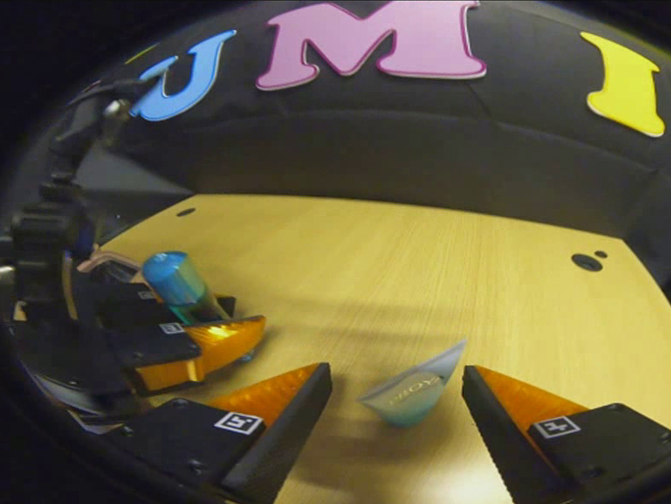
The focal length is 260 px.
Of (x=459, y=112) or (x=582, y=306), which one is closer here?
(x=582, y=306)

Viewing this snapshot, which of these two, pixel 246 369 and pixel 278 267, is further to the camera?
pixel 278 267

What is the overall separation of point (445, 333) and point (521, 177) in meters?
0.355

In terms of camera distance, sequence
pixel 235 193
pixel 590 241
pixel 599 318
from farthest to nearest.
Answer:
pixel 235 193 → pixel 590 241 → pixel 599 318

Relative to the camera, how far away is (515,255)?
279 millimetres

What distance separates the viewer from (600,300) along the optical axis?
0.178 meters

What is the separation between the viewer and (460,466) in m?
0.088

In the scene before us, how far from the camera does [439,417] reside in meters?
0.127

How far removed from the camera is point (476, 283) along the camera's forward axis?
24.1cm

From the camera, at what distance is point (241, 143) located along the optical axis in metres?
0.529

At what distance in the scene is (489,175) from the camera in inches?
14.69

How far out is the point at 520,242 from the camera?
1.004 ft

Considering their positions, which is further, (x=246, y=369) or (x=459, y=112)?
(x=459, y=112)

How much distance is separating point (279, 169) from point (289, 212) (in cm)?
15.4

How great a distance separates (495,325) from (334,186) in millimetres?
435

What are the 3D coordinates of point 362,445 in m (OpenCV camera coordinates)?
(0.008, 0.136, 0.118)

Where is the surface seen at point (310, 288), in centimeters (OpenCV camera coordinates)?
(-2.6, 4.2, 26.8)

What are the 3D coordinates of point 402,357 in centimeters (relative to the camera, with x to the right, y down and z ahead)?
(4.8, 9.0, 17.8)

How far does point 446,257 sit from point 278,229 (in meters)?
0.256

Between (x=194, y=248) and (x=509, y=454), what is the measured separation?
489 mm

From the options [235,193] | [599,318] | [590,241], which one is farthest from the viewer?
[235,193]

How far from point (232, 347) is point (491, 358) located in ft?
0.654

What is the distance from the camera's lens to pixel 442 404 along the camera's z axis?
13.6 cm
